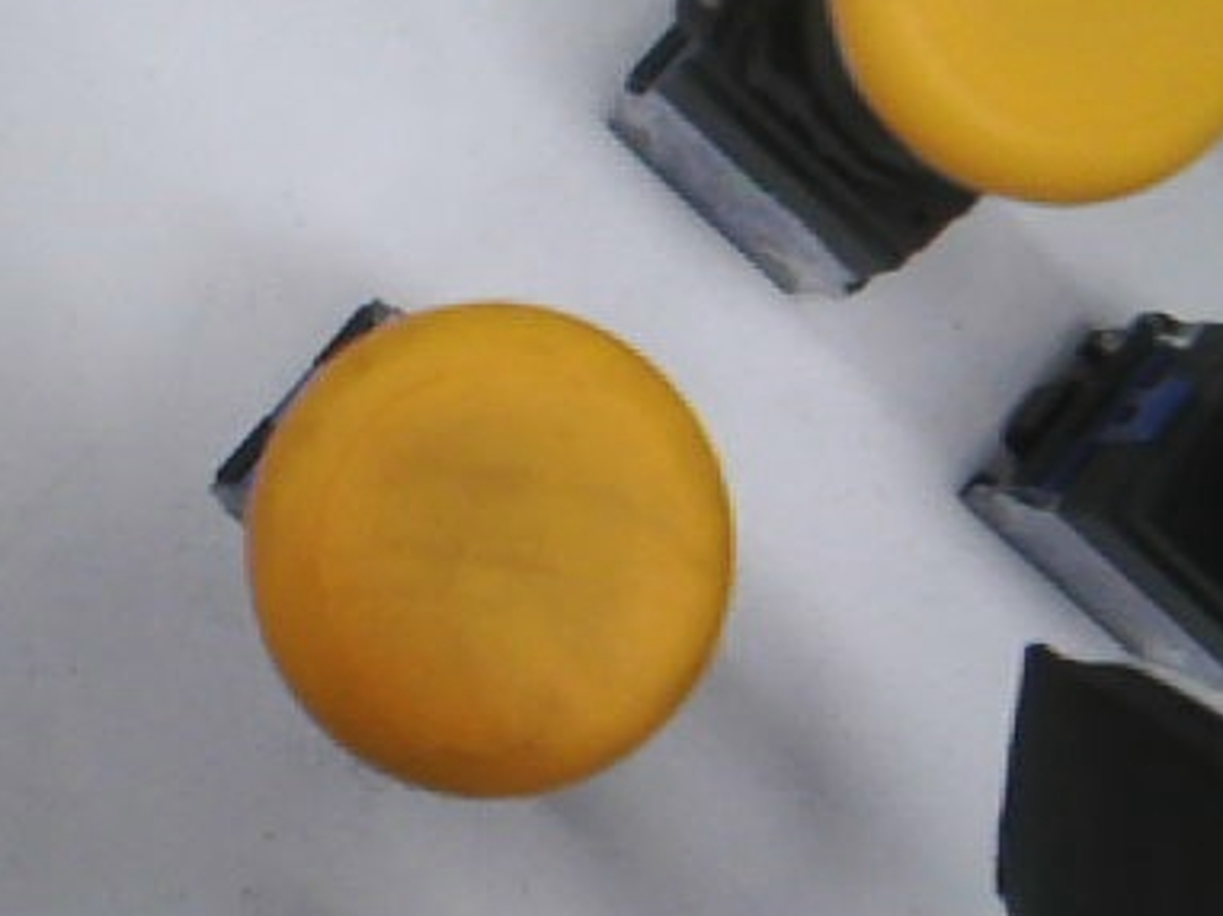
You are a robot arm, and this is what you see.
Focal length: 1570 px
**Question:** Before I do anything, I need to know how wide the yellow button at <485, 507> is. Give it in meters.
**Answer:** Approximately 0.037 meters.

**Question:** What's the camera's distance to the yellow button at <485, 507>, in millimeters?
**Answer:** Approximately 120 millimeters.

